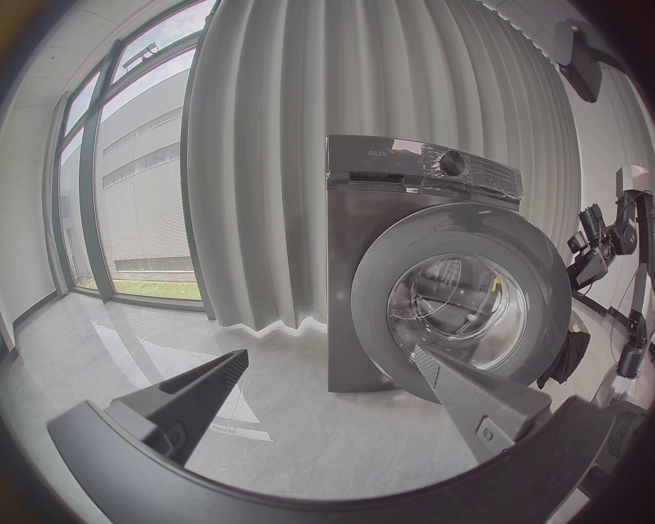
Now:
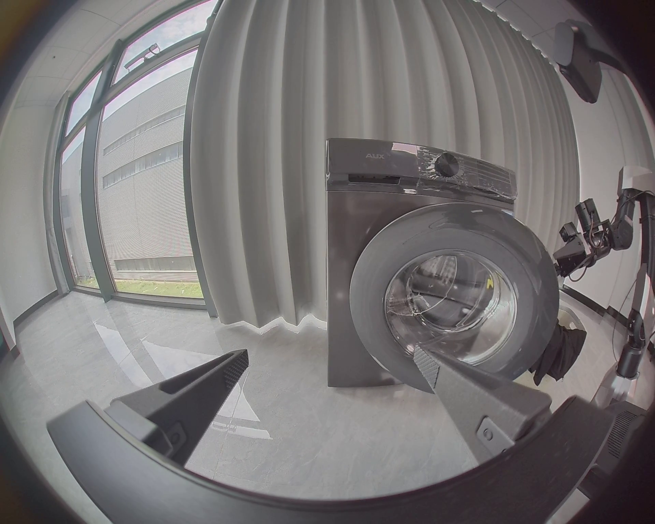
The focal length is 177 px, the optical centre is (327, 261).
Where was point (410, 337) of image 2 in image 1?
[413, 343]
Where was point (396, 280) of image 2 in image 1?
[400, 284]
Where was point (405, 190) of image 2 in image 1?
[408, 190]
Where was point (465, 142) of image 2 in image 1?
[467, 140]
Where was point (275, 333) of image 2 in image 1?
[273, 336]
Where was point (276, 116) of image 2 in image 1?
[274, 114]
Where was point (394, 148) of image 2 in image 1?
[395, 147]
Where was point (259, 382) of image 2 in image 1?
[258, 386]
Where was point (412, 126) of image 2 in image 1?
[414, 124]
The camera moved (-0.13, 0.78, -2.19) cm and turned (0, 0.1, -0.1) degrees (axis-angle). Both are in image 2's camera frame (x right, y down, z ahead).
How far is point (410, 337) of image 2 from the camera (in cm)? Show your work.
Match in image 1: (413, 343)
Lens distortion: too large to triangulate
Estimated depth ≈ 49.3 cm
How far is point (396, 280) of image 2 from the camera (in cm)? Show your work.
Match in image 1: (400, 284)
Lens distortion: small
With the camera's turn undone = (400, 284) rotated by (0, -0.1, 0.1) degrees = (400, 284)
Disparity in x = 400 - 396 = 4 px, too small to triangulate
Estimated depth ≈ 41.2 cm
